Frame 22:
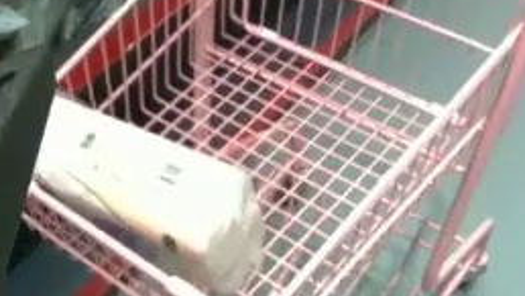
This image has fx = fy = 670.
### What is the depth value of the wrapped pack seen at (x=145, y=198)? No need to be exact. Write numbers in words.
Fifty-two centimetres.

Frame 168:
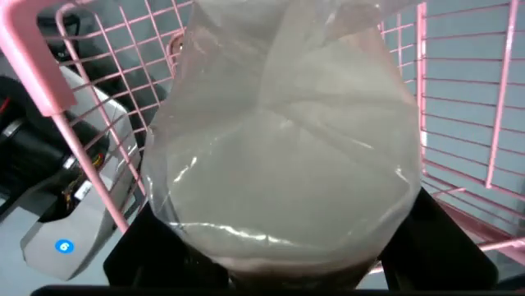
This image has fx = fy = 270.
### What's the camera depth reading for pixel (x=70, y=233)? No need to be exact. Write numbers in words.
Seventy-five centimetres.

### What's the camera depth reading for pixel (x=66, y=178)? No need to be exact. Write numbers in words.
Eighty centimetres.

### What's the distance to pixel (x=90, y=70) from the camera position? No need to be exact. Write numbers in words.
Seventy-five centimetres.

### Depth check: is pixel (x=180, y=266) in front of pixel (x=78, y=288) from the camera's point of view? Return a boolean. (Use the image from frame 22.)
True

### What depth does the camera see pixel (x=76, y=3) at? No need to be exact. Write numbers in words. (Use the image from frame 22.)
Ninety-nine centimetres.

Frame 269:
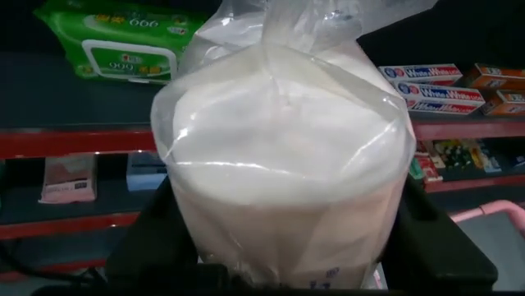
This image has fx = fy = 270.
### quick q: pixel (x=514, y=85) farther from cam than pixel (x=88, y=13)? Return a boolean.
True

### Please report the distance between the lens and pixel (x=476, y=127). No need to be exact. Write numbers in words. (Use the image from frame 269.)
Fifty-eight centimetres.

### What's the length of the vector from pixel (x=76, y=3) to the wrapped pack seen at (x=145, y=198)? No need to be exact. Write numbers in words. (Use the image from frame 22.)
Fifty-seven centimetres.

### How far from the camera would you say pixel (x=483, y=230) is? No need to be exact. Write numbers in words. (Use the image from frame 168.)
Thirty centimetres.

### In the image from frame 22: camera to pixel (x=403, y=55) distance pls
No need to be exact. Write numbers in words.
One hundred fifty-eight centimetres.

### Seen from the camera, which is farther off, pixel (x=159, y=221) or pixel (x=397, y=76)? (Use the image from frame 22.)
Pixel (x=397, y=76).

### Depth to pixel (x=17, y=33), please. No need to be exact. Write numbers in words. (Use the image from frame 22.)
Ninety-one centimetres.

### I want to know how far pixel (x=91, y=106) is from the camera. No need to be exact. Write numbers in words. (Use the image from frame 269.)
Forty centimetres.

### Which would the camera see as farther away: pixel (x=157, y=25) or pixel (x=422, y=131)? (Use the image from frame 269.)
Pixel (x=422, y=131).

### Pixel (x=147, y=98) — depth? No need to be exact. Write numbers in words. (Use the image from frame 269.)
Forty-two centimetres.

